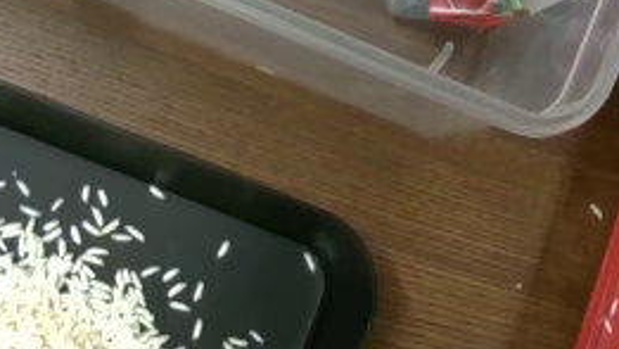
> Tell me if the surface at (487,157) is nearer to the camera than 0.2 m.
no
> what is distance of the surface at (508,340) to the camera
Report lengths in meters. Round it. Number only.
0.27
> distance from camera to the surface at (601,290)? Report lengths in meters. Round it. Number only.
0.27
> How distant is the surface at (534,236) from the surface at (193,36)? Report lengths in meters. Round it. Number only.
0.14
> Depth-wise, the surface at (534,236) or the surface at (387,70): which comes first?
surface at (387,70)
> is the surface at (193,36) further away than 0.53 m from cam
no
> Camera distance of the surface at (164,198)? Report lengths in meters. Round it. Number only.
0.26
